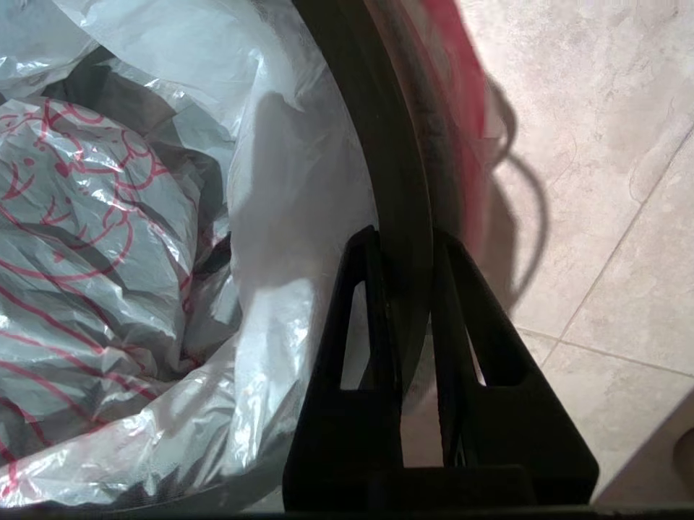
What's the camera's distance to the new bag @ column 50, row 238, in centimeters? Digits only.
22.9
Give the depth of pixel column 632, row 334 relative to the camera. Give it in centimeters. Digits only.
46.2
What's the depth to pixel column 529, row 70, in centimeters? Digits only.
35.0
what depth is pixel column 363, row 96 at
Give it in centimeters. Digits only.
9.6
